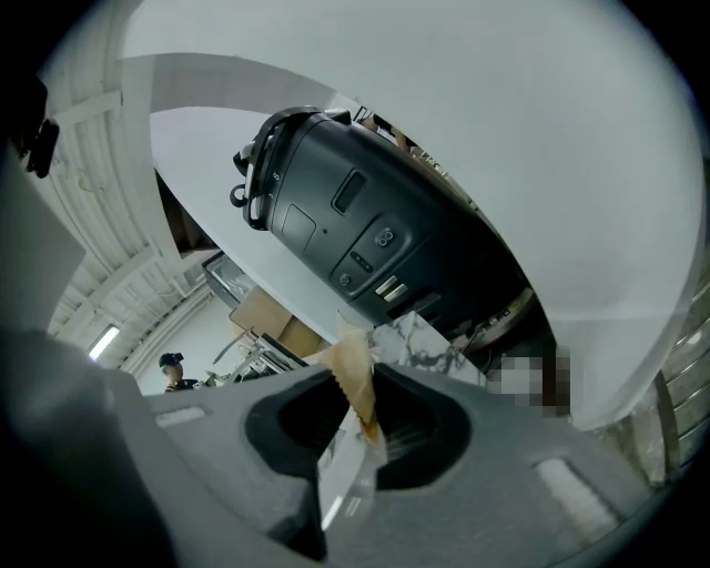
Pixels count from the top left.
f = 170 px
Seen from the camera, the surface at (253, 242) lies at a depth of 802mm.
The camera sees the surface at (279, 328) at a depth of 790mm.
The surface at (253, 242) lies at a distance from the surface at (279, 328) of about 478mm.
